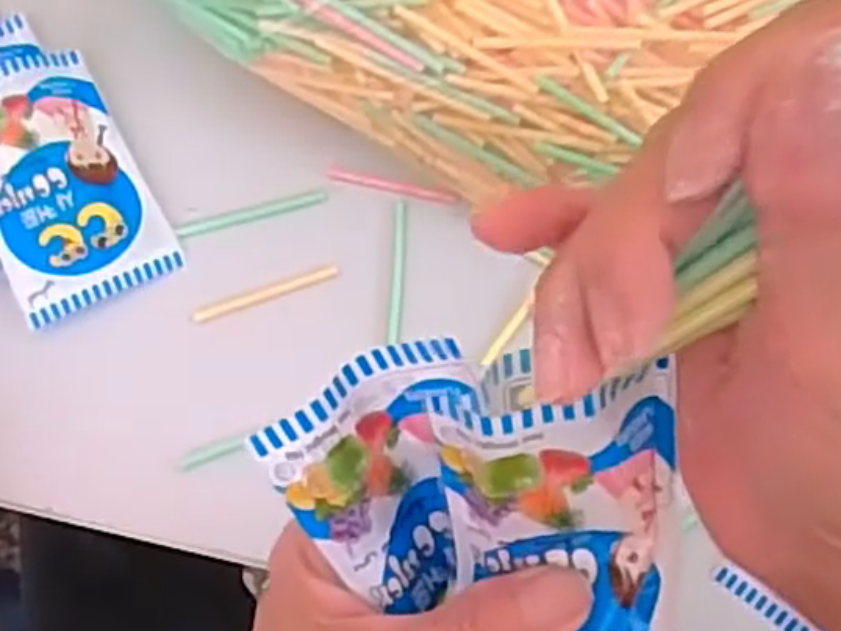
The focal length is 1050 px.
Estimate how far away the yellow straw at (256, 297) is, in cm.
41.7
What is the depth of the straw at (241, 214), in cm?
43.1
